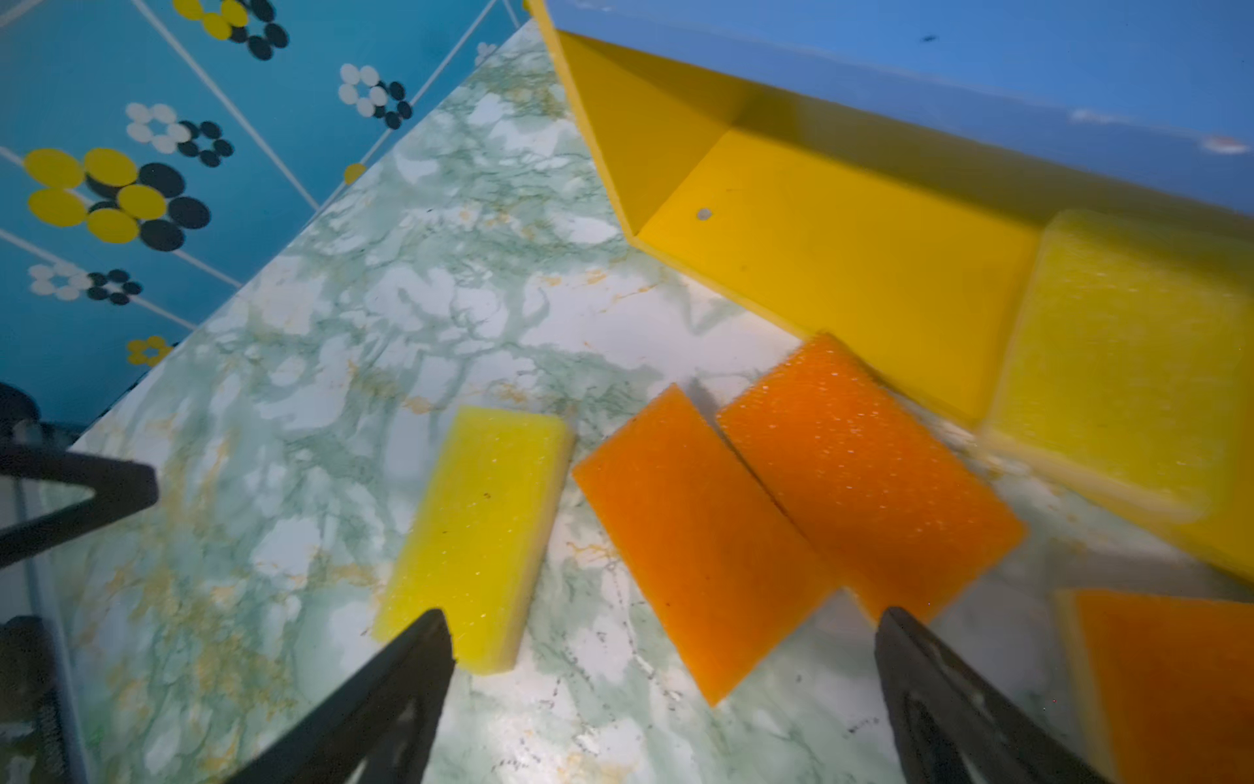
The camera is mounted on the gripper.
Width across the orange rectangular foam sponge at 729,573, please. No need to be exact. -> 3 in
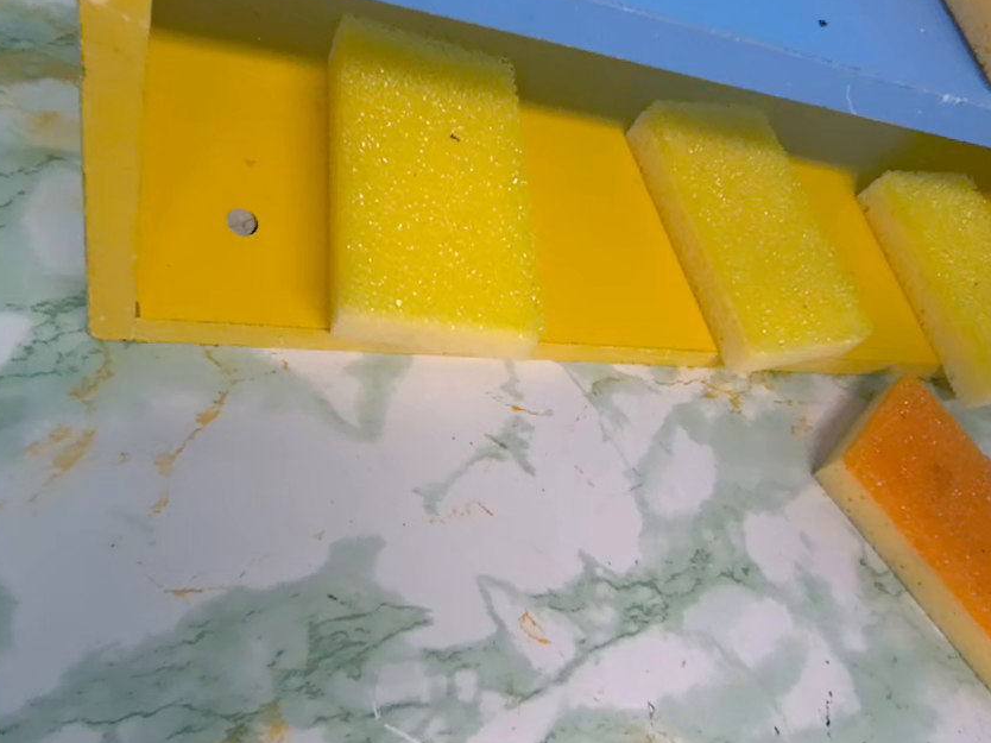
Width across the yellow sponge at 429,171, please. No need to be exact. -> 3 in
